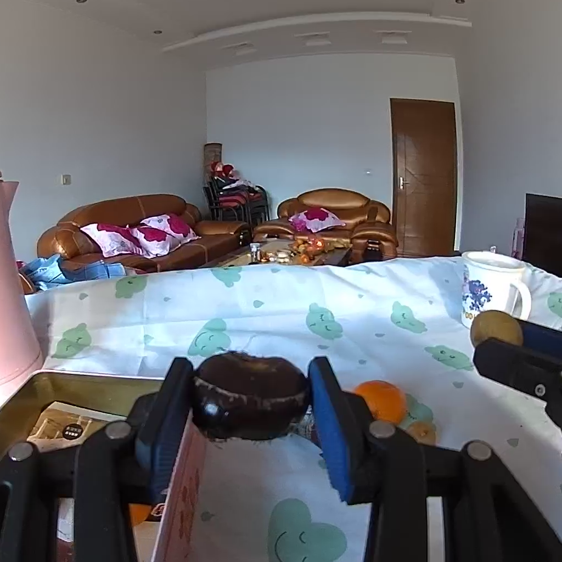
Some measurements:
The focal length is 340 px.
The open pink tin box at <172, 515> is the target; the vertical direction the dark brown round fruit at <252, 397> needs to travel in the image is down.
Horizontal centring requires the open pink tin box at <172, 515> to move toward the right.
